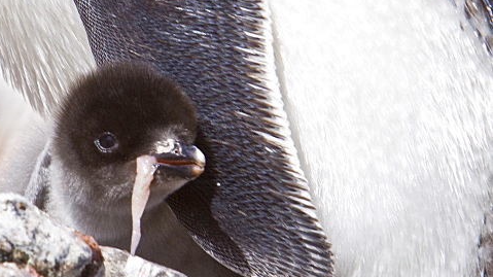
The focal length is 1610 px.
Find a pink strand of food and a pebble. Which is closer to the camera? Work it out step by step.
Pink strand of food: at (141, 195), depth ≈ 55.6 cm
Pebble: at (36, 245), depth ≈ 46.1 cm
Depths: 46.1 < 55.6
Closer: pebble
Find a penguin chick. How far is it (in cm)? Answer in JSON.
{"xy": [133, 176], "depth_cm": 56.8}
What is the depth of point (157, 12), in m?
0.576
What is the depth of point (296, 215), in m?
0.562
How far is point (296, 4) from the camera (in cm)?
57.7
